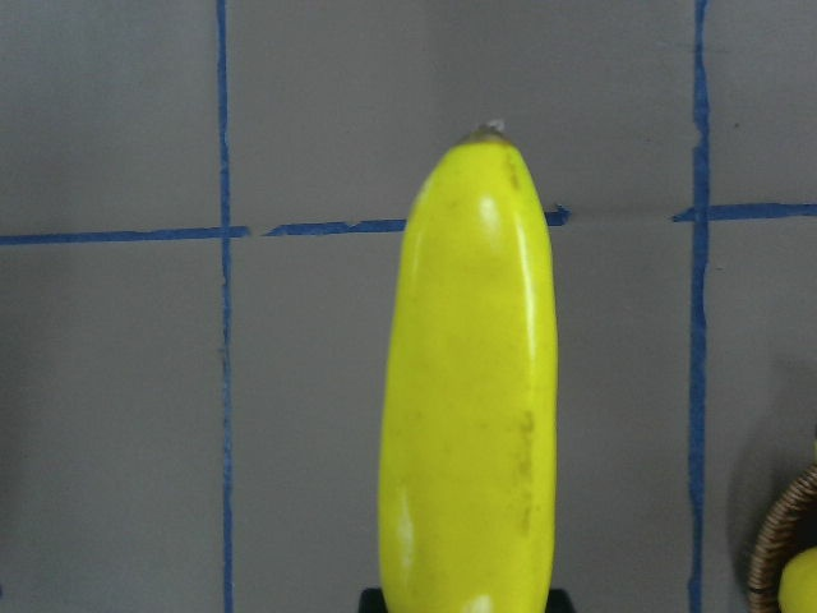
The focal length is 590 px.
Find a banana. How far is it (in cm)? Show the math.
Location: (466, 494)
Endpoints: (387, 369), (556, 371)
Size in pixels = sqrt((556 - 387)^2 + (371 - 369)^2) = 169 px
Physical size: about 3.6 cm
Distance from the camera = focal length * physical size / size in pixels = 590 * 3.6 / 169 = 12.6 cm
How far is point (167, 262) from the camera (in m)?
0.59
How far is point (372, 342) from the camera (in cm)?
49.9
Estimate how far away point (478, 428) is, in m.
0.12
